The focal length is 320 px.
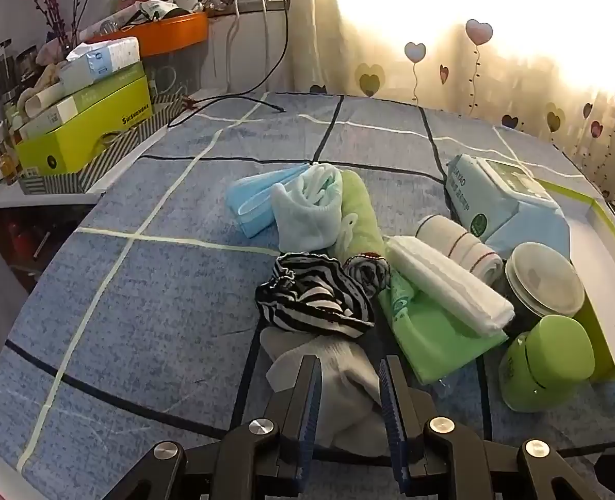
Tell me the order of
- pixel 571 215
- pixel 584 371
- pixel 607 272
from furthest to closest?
pixel 571 215, pixel 607 272, pixel 584 371

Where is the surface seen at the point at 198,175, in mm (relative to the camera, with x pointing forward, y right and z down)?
(379, -138, -95)

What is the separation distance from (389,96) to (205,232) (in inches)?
20.12

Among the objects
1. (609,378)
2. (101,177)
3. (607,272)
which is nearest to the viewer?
(609,378)

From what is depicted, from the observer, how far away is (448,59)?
582mm

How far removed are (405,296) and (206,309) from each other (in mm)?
150

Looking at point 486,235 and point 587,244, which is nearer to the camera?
point 486,235

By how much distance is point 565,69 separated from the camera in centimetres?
47.4

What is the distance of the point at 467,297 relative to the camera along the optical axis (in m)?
0.17

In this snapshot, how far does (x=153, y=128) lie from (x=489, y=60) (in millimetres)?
722

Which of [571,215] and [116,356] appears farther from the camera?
[571,215]

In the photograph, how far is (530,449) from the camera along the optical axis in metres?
0.05

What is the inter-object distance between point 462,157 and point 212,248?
285 millimetres

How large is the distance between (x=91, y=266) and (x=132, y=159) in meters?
0.25

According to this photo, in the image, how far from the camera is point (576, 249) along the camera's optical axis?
29.3 centimetres

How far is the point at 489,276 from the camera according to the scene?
20.7 centimetres

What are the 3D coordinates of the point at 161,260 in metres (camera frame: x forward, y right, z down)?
(0.275, -0.137, 0.007)

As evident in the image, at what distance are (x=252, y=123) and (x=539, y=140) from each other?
60.2 centimetres

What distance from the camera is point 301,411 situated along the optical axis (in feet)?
0.28

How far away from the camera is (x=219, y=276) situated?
261mm

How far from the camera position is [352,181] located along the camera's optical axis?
10.63 inches

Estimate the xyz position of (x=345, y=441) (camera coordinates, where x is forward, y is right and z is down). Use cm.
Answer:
(15.1, 1.9, 10.5)

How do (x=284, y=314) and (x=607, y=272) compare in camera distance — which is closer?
(x=284, y=314)
